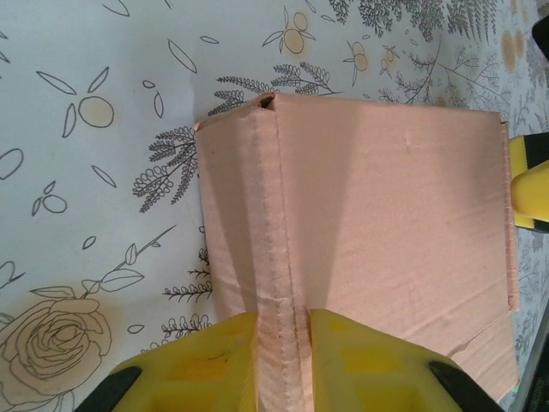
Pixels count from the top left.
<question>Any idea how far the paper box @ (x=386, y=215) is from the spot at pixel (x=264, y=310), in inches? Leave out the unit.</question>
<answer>2.1</answer>
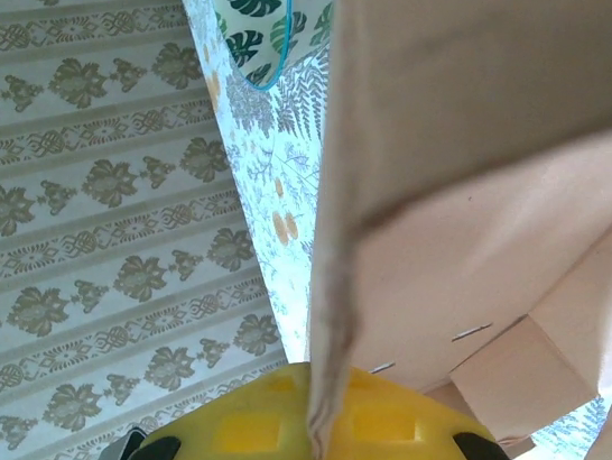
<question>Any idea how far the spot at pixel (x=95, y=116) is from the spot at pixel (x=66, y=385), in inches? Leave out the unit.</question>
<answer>14.6</answer>
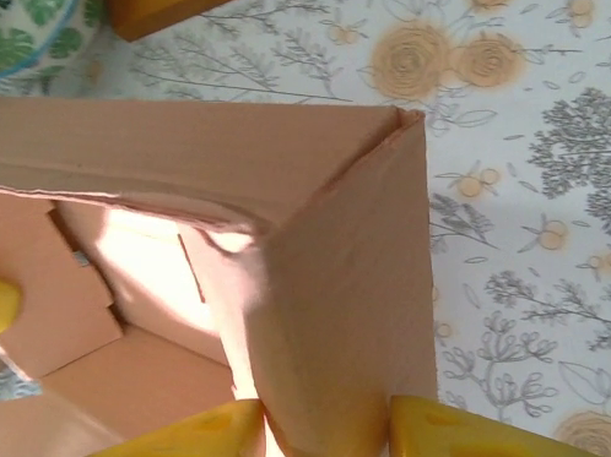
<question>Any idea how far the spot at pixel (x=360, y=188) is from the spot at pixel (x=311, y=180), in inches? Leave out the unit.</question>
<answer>0.3</answer>
